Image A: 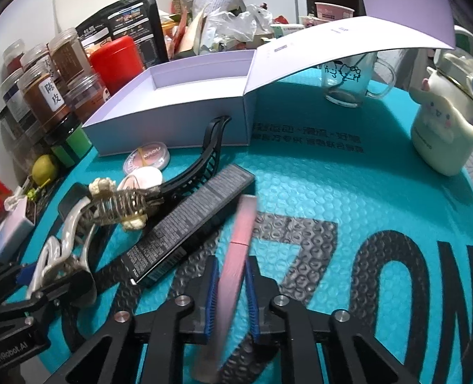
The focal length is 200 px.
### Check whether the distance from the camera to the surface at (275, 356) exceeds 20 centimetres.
no

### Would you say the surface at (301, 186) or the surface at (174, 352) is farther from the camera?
the surface at (301, 186)

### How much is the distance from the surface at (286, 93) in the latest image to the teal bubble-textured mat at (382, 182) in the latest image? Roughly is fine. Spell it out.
twenty centimetres

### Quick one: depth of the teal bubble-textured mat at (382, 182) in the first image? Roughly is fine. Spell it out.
fifteen centimetres

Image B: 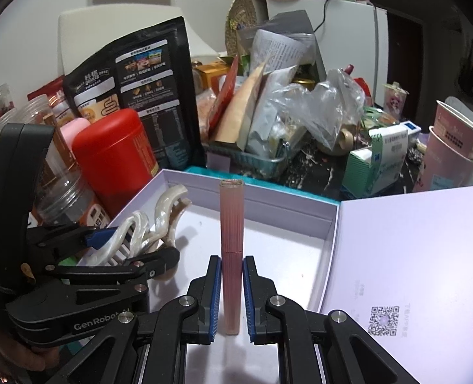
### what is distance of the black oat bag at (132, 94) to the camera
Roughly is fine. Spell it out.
twenty-five centimetres

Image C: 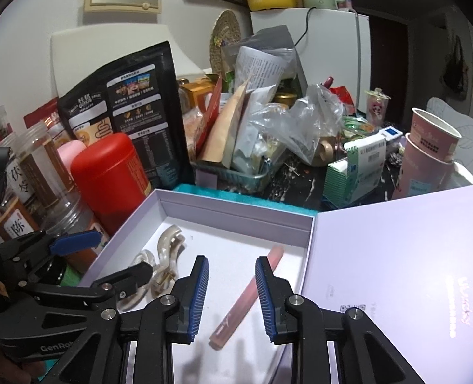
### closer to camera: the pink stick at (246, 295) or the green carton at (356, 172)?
the pink stick

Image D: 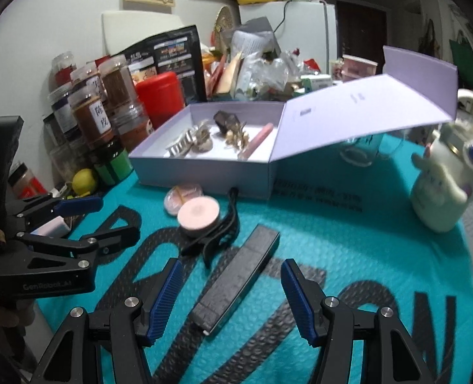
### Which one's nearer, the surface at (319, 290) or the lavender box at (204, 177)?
the surface at (319, 290)

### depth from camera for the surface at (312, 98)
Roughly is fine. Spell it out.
thirty-one centimetres

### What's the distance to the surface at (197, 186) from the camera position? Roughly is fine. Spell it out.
twenty-seven centimetres

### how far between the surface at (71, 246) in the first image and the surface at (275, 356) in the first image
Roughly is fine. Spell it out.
sixteen centimetres

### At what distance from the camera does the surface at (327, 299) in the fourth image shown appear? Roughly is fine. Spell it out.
seven centimetres

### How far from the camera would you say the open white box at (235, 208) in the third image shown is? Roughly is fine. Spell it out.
twenty-four centimetres

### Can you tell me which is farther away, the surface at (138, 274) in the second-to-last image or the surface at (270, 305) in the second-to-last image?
the surface at (138, 274) in the second-to-last image

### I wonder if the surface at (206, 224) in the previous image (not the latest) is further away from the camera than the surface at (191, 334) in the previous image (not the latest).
yes

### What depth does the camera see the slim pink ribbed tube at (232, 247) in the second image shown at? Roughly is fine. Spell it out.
eleven centimetres

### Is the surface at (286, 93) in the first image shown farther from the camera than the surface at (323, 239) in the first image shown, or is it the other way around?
the surface at (286, 93) in the first image shown

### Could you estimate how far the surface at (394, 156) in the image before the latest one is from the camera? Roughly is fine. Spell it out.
thirty-six centimetres

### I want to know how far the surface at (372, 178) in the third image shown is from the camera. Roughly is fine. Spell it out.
twenty-eight centimetres

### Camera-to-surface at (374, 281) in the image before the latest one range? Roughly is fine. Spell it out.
eleven centimetres

